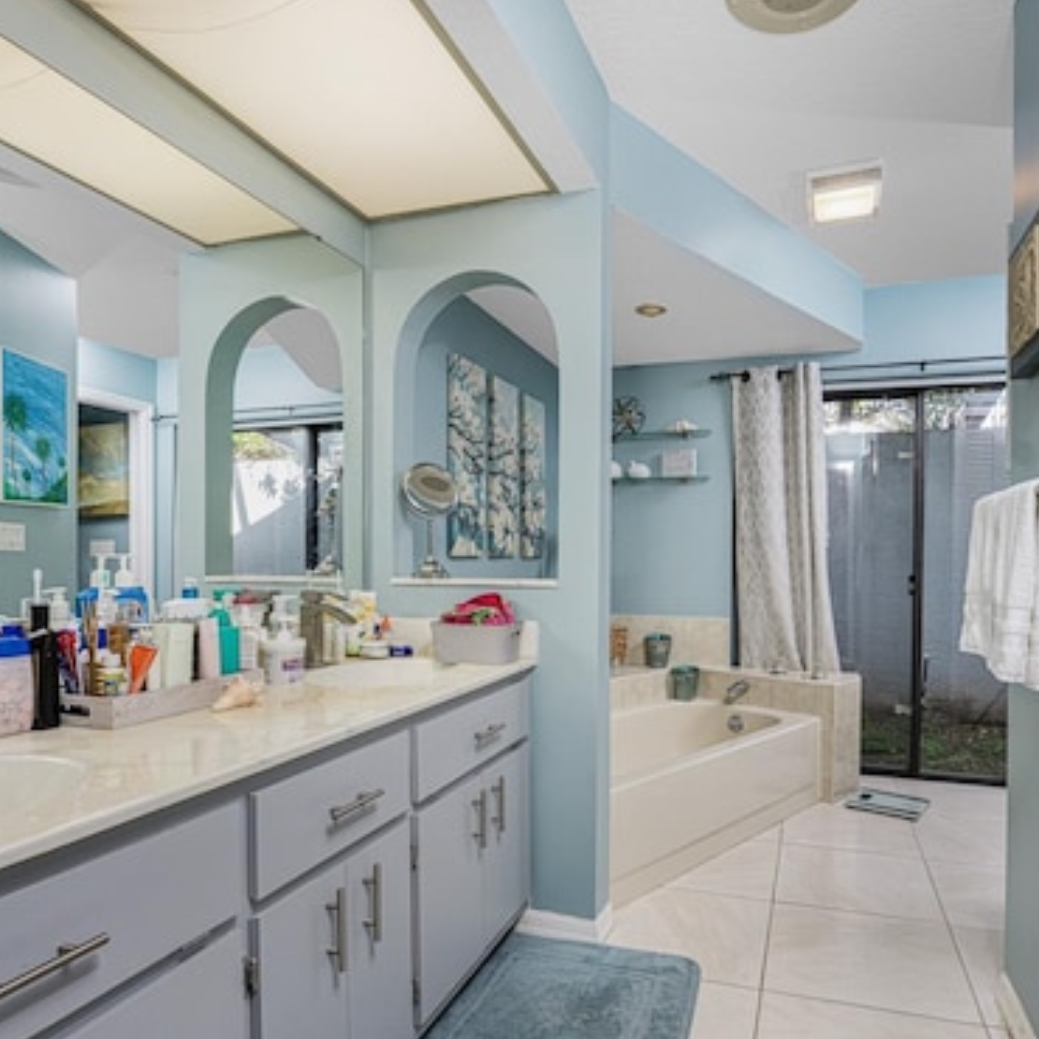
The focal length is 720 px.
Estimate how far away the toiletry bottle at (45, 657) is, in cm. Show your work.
Endpoints: (44, 601), (47, 729)
Actual size ≈ 23.3 cm
Size in the image = √((47 - 44)² + (729 - 601)²) = 128 px
Depth = focal length × actual size / size in the image = 720 × 23.3 / 128 = 131.1 cm
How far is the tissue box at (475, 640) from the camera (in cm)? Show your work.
Endpoints: (431, 642), (521, 643)
Actual size ≈ 26.1 cm
Size in the image = √((521 - 431)² + (643 - 642)²) = 90 px
Depth = focal length × actual size / size in the image = 720 × 26.1 / 90 = 208.8 cm
